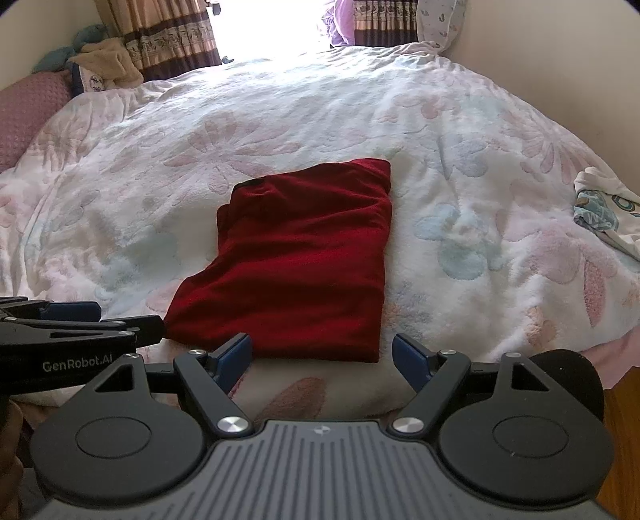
Q1. Camera distance of point (144,232)? (Unit: mm) Use a full sentence.
A1. Along the camera's viewing axis, point (144,232) is 473 millimetres out.

Q2. Please report the distance between the lens and point (367,63). (Unit: mm) Use a full sentence.
A2. The camera is separated from point (367,63) by 1100 millimetres.

Q3. Distance of point (438,387) from the lens? (Unit: mm) Use a full sentence.
A3. Along the camera's viewing axis, point (438,387) is 74 millimetres out.

Q4. How far from the camera would you say point (370,299) is? (Unit: mm) Use a full sentence.
A4. Relative to the camera, point (370,299) sits at a depth of 294 millimetres.

Q5. Is point (470,66) farther from the camera than point (197,362)? Yes or no?
A5. yes

Q6. More than 100 millimetres between the camera and point (340,412)? Yes or no?
A6. yes

